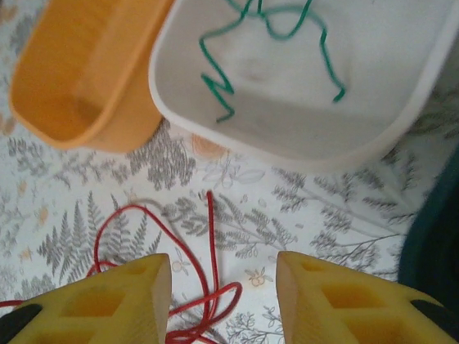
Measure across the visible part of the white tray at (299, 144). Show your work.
Actual size ≈ 16.1 cm
Edge pixels: (150, 62), (443, 62)
Apparent size = 443 − 150 = 293 px
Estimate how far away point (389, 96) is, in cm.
19.2
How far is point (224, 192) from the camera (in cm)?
23.4
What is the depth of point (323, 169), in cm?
13.9
